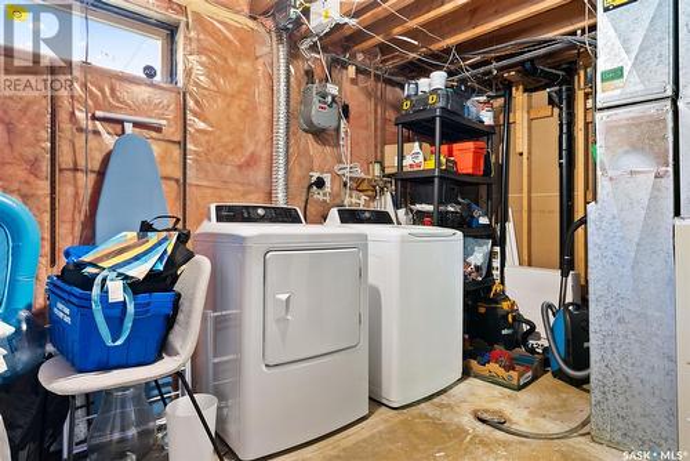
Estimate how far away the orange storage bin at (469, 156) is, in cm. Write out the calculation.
Edges: (470, 141), (470, 175)
True size ≈ 28.1 cm
Apparent size = 175 - 141 = 34 px
Focal length ≈ 400 px
Depth = focal length · true size / apparent size = 400 · 28.1 / 34 = 330.6 cm
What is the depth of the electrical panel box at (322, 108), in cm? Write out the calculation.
Edges: (319, 83), (319, 132)
True size ≈ 36.2 cm
Apparent size = 132 - 83 = 49 px
Depth = focal length · true size / apparent size = 400 · 36.2 / 49 = 295.5 cm
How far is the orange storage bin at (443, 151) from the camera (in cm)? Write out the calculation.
Edges: (430, 151), (452, 150)
True size ≈ 18.8 cm
Apparent size = √((452 - 430)² + (151 - 150)²) = 22 px
Depth = focal length · true size / apparent size = 400 · 18.8 / 22 = 341.8 cm
